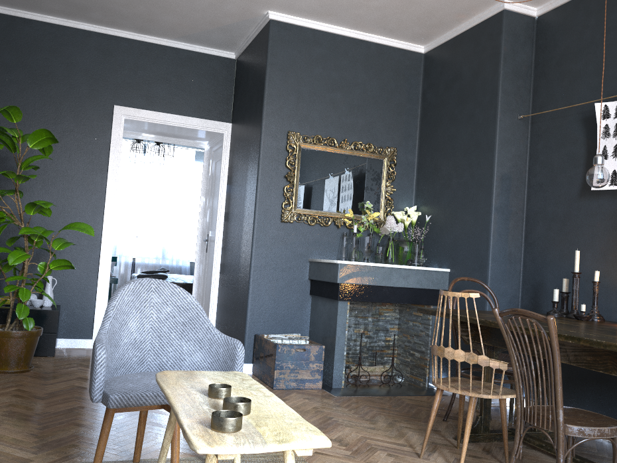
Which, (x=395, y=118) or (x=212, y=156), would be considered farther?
(x=212, y=156)

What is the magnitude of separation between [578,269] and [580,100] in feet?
4.17

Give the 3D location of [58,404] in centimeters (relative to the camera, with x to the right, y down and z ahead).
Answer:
(-146, 101, 340)

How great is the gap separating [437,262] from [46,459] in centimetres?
338

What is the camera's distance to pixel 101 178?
5484 millimetres

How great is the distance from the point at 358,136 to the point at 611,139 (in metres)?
2.11

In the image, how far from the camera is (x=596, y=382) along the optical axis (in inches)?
148

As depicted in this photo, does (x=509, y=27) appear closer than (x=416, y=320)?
Yes

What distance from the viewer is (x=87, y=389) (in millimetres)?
3840

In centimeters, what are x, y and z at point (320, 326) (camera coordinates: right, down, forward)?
(10, 77, 477)

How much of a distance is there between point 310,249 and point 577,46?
252 centimetres

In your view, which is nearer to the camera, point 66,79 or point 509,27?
point 509,27

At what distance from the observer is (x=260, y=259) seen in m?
4.85

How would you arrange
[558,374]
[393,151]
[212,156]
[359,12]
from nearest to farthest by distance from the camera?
1. [558,374]
2. [359,12]
3. [393,151]
4. [212,156]

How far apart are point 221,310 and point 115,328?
3.19 m

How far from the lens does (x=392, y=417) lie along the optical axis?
3728 millimetres

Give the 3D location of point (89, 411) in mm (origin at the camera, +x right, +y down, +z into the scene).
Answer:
(-1245, 1022, 3319)

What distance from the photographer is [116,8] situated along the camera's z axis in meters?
5.05

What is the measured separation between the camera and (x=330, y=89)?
5.12 m

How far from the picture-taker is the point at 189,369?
8.66 feet

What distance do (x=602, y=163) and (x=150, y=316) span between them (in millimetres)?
2351

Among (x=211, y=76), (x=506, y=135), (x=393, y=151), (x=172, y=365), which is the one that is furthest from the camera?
(x=211, y=76)

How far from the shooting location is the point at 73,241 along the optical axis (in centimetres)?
538
